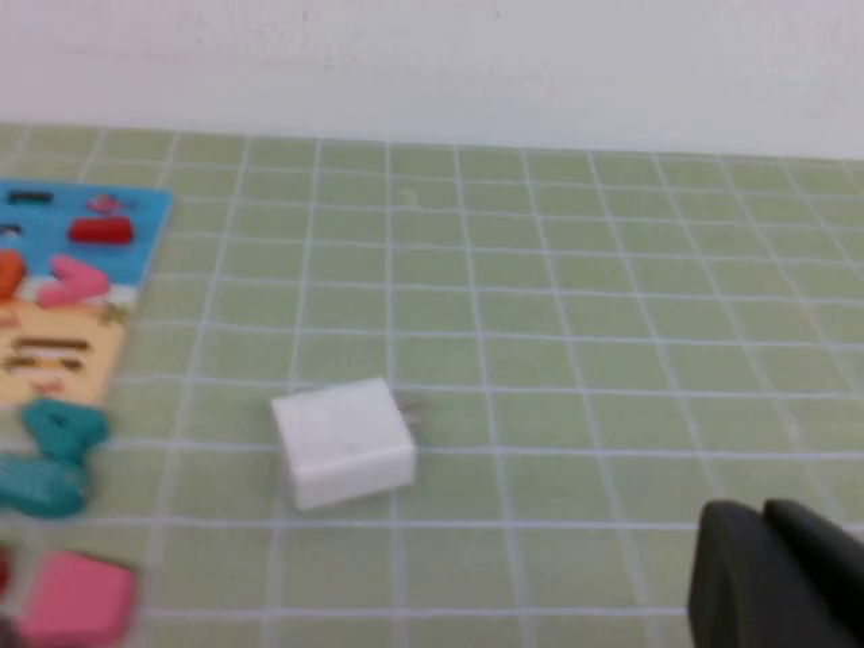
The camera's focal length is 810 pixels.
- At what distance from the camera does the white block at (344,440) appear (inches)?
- About 11.5 inches.
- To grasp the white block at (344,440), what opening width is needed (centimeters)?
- It measures about 4.5 centimeters.
